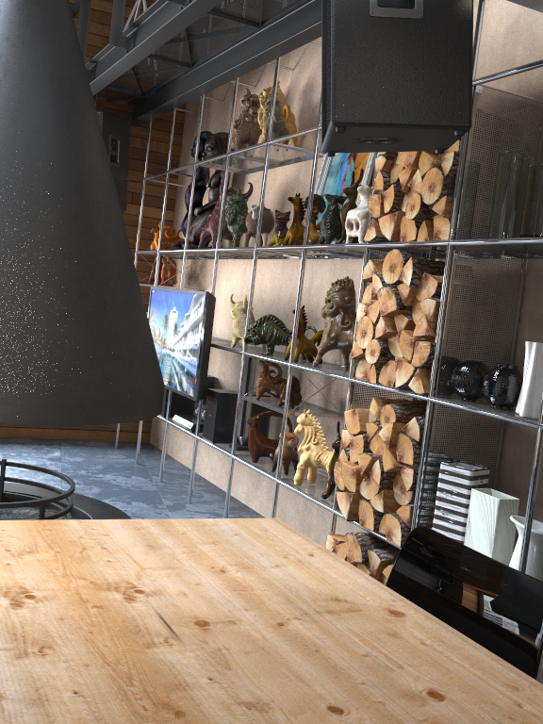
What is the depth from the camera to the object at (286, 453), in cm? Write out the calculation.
Opposite edges: (292, 432), (273, 472)
True size parallel to the image plane ≈ 22.7 cm
Apparent size = √((292 - 273)² + (472 - 432)²) = 44 px
Focal length ≈ 840 px
Depth = focal length × true size / apparent size = 840 × 22.7 / 44 = 433.4 cm
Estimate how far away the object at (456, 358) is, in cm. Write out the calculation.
Opposite edges: (411, 358), (498, 363)
True size parallel to the image plane ≈ 33.0 cm
Apparent size = √((498 - 411)² + (363 - 358)²) = 87 px
Depth = focal length × true size / apparent size = 840 × 33.0 / 87 = 318.6 cm
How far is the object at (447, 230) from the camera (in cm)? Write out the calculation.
Opposite edges: (418, 229), (471, 227)
True size parallel to the image plane ≈ 20.6 cm
Apparent size = √((471 - 418)² + (229 - 227)²) = 53 px
Depth = focal length × true size / apparent size = 840 × 20.6 / 53 = 326.5 cm
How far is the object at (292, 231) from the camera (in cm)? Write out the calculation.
Opposite edges: (292, 204), (292, 245)
True size parallel to the image plane ≈ 22.3 cm
Apparent size = 245 - 204 = 41 px
Depth = focal length × true size / apparent size = 840 × 22.3 / 41 = 456.9 cm
